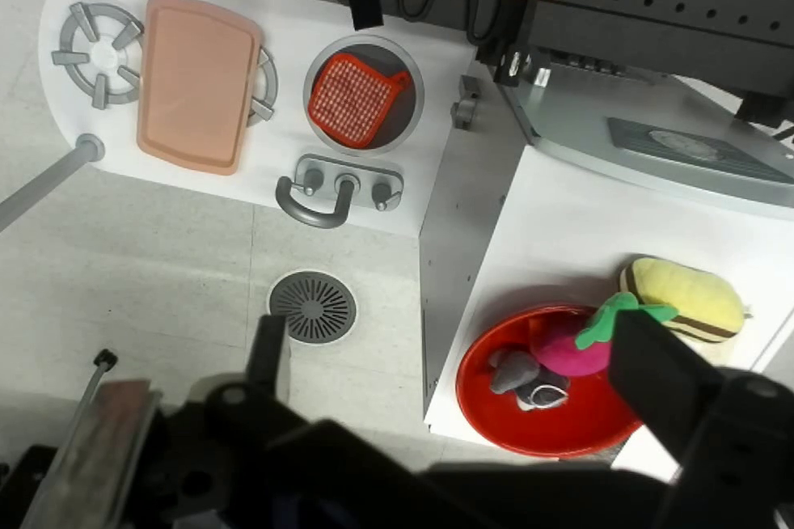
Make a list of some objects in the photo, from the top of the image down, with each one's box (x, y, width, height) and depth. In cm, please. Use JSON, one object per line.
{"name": "red plastic basket", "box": [308, 53, 103, 96], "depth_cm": 83.2}
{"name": "yellow plush toy", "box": [619, 257, 126, 86], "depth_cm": 43.4}
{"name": "round floor drain", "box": [269, 271, 88, 74], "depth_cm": 160.3}
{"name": "red bowl", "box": [456, 305, 185, 153], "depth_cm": 52.1}
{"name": "pink plush vegetable", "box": [530, 316, 81, 61], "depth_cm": 44.7}

